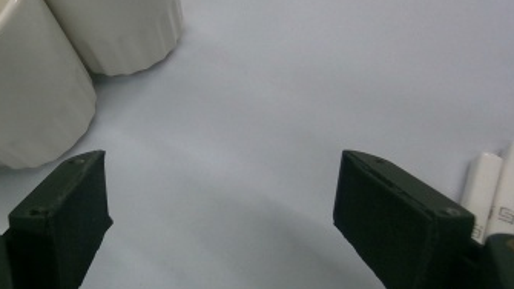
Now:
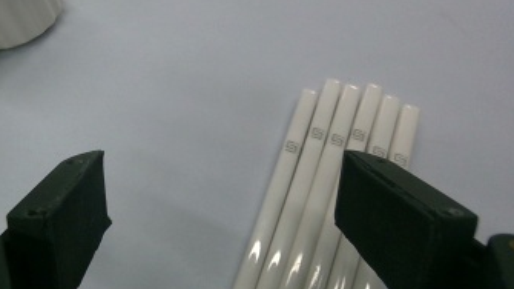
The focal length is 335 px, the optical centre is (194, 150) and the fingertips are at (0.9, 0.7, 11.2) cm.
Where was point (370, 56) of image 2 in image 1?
out of view
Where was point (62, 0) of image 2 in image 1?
[182, 20]
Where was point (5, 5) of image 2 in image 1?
[136, 34]
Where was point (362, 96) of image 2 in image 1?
out of view
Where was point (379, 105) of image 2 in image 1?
out of view
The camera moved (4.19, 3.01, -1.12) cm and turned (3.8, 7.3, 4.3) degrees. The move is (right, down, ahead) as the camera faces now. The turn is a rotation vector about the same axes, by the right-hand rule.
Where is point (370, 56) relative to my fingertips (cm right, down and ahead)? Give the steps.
In image 1: out of view, so can't triangulate
Depth ≈ 16.1 cm
Right of the camera ≈ 8.6 cm
Down from the camera ≈ -4.6 cm
From the fingertips = (right, down, depth) − fingertips = (8.6, -4.6, 16.1) − (0.9, 0.7, 11.2) = (7.7, -5.3, 4.9) cm
Between the fingers? no
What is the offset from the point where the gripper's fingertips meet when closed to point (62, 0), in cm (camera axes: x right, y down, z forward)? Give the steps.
In image 1: (182, 20)
Lens distortion: small
With the camera's turn undone = (182, 20) rotated by (-3.8, -7.3, -4.3) degrees = (131, 46)
Shift in x = 131 − 62 = 69 px
Pixels from centre = 131 − 194 = -63 px
Depth = (focal length × move right − pixels from centre × move ahead) ÷ shift = (335 × 4.19 − (-63) × (-1.12)) ÷ 69 = (1403.65 − 70.56) ÷ 69 = 1333.09 ÷ 69 = 19.3 cm
Right of the camera = (x − centre x) × depth ÷ focal length = (62 − 194) × 19.3 ÷ 335 = -7.6 cm
Down from the camera = (y − centre y) × depth ÷ focal length = (0 − 150) × 19.3 ÷ 335 = -8.6 cm
From the fingertips = (right, down, depth) − fingertips = (-7.6, -8.6, 19.3) − (0.9, 0.7, 11.2) = (-8.5, -9.3, 8.1) cm
Between the fingers? no
